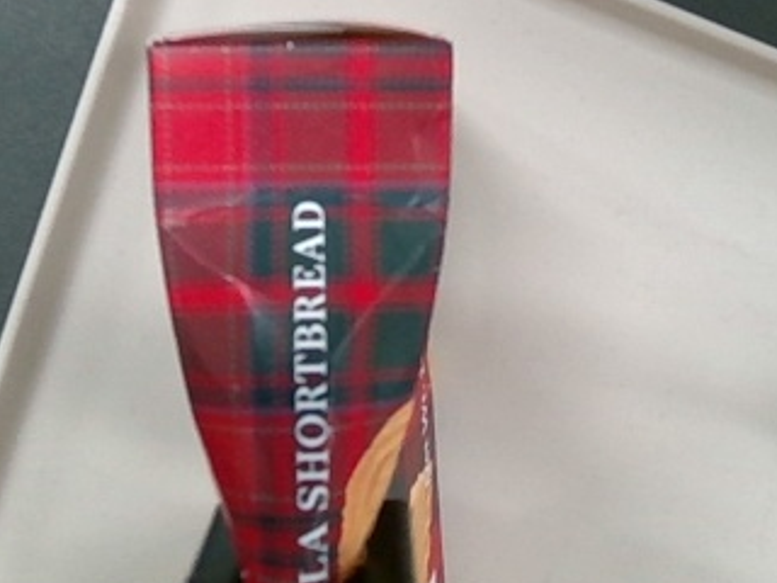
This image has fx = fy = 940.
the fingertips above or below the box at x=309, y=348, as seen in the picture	below
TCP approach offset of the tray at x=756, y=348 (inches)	3.1
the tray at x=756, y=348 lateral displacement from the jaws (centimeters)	right: 11.0
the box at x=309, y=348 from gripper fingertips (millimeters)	65
